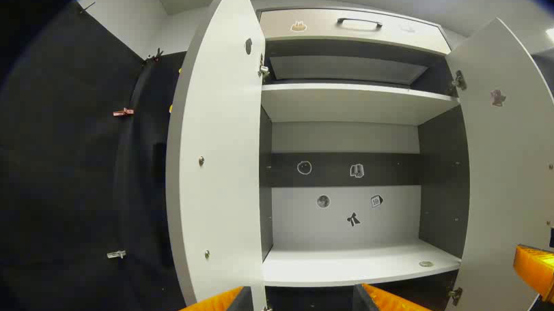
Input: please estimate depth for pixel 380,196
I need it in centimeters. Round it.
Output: 62 centimeters
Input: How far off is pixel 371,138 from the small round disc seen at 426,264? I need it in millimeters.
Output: 468 millimeters
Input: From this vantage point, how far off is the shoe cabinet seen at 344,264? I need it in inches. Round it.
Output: 17 inches
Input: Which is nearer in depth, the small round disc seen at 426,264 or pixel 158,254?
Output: the small round disc seen at 426,264
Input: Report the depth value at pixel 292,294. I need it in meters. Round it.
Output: 0.54 meters
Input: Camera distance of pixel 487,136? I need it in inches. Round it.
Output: 11 inches
